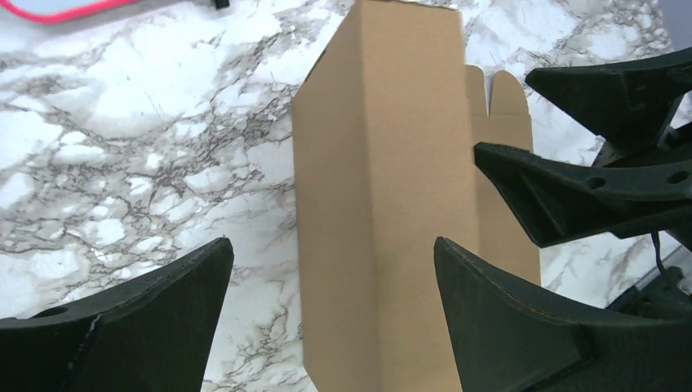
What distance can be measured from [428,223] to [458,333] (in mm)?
72

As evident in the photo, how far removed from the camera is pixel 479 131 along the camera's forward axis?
0.424 m

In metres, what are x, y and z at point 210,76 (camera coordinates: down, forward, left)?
(-0.114, 0.325, 0.129)

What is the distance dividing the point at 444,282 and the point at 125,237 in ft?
0.913

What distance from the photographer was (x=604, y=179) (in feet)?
0.593

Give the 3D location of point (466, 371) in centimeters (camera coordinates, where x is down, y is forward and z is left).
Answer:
(5.4, 11.0, -3.7)

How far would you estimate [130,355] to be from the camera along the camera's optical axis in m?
0.079

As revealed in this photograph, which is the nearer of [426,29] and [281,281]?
[426,29]

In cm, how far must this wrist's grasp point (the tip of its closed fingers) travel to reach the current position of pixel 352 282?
6.1

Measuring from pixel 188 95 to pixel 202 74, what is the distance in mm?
23

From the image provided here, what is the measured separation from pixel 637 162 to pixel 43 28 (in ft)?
1.474

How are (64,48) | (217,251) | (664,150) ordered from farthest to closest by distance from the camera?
(64,48) > (664,150) > (217,251)

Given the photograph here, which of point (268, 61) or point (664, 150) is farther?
point (268, 61)

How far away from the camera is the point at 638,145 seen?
22.9 centimetres

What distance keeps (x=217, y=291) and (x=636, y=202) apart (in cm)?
19.7

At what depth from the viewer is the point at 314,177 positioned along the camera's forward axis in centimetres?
27.2

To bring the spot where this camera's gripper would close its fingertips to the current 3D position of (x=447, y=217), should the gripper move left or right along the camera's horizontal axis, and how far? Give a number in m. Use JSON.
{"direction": "right", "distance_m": 0.059}

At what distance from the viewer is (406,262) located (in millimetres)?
177

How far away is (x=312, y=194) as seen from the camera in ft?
0.926

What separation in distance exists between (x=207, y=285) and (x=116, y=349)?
48 millimetres

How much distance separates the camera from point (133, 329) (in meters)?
0.080

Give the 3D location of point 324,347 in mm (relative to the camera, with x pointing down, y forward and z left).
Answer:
(111, 266, 19)

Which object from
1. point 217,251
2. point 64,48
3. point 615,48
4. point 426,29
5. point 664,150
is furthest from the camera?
point 615,48

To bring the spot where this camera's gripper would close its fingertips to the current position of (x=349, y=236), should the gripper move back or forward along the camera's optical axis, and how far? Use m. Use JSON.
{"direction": "forward", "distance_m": 0.054}

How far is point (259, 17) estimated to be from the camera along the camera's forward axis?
0.342 metres

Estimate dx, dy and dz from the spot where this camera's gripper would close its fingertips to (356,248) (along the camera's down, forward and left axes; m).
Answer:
(0.008, 0.045, -0.011)
